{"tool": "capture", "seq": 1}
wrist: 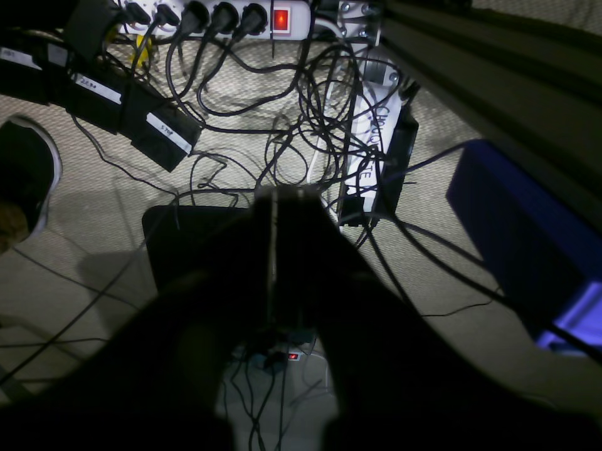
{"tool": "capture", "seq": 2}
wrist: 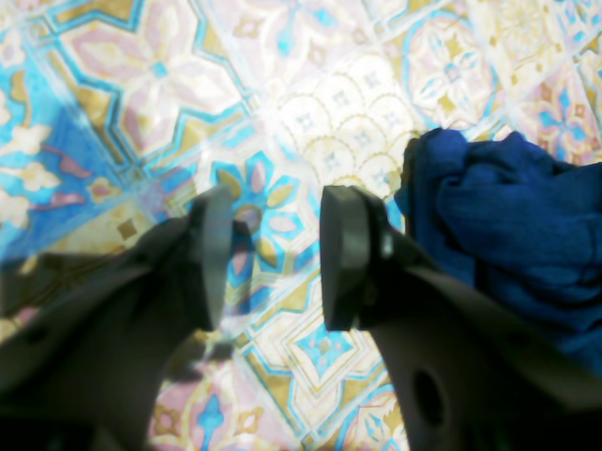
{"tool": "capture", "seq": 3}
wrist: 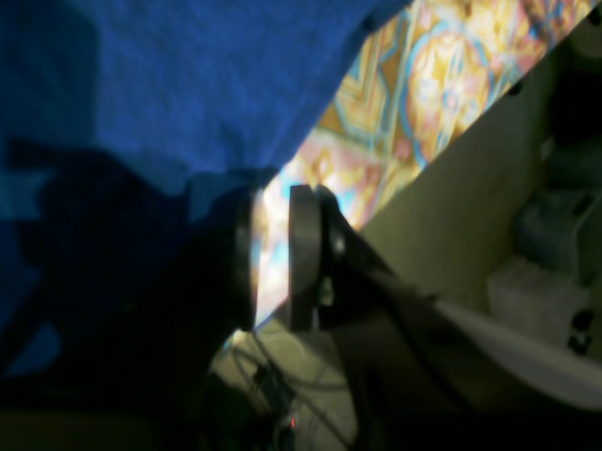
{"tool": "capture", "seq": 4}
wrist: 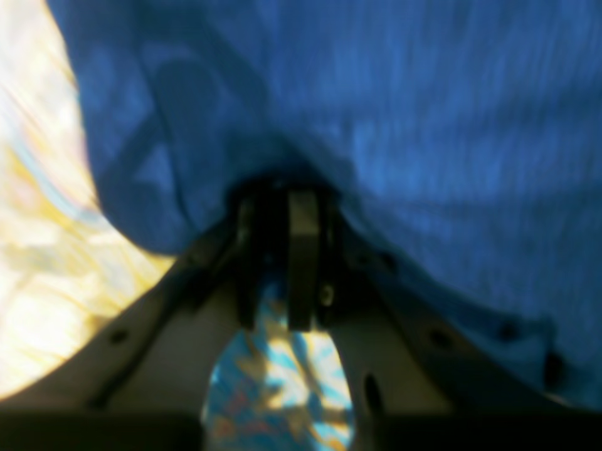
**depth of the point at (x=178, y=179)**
12 centimeters

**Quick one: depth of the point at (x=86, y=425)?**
4 centimeters

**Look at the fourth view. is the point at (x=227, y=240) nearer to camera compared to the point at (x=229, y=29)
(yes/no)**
yes

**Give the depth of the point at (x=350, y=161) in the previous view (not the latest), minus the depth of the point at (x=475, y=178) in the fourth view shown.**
6 centimeters

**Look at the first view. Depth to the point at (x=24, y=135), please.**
68 centimeters

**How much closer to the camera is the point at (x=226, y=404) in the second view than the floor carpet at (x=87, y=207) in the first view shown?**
66 centimeters

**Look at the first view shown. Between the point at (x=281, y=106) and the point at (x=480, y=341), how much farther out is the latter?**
49 centimeters

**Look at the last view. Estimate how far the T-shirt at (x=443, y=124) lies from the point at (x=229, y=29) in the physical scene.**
8 centimeters

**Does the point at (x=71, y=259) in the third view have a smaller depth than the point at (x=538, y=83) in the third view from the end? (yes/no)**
yes

